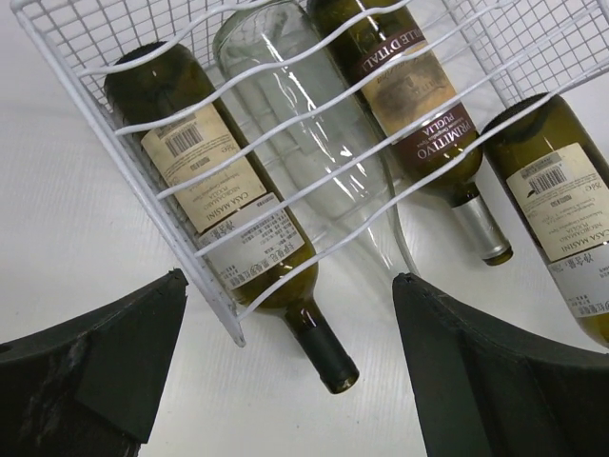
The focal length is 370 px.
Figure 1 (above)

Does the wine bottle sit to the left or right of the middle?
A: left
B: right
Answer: B: right
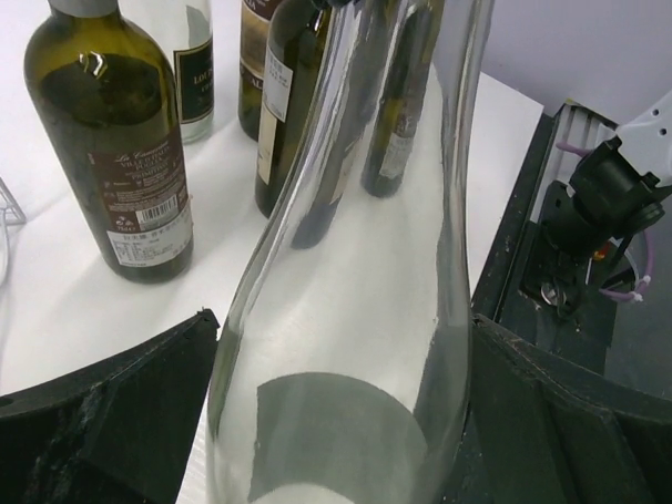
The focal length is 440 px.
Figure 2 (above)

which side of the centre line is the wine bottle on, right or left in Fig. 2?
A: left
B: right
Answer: A: left
